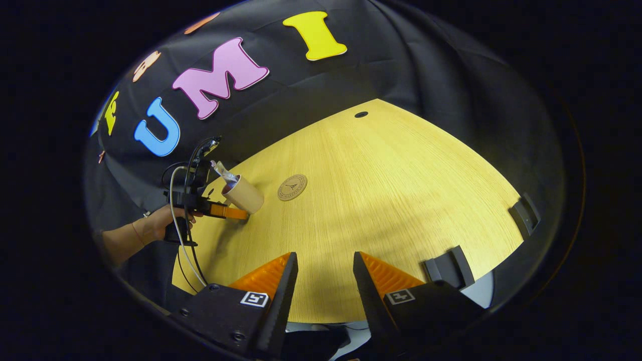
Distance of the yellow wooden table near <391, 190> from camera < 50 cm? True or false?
true
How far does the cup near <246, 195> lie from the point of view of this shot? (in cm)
about 38 cm
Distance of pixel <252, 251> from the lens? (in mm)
about 303 mm
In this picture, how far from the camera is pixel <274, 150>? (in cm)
about 65 cm
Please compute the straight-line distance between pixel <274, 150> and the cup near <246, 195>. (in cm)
about 33 cm
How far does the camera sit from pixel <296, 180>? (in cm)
about 42 cm
